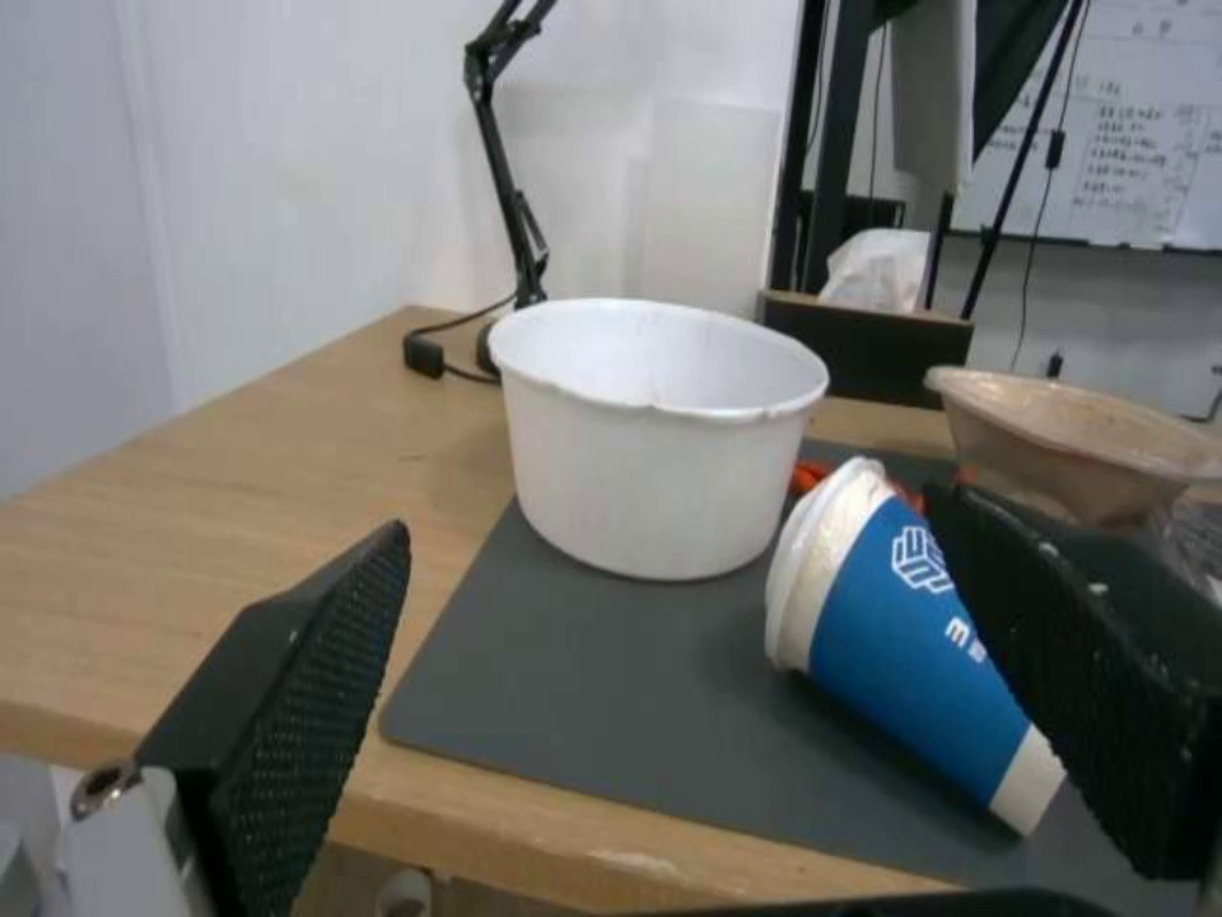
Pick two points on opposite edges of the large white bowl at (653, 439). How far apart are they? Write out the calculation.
Real size ≈ 17.6 cm
Opposite edges: (507, 407), (790, 470)
Size in pixels = √((790 − 507)² + (470 − 407)²) = 290 px
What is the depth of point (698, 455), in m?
0.336
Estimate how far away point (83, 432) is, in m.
0.871
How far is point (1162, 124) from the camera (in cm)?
216.9
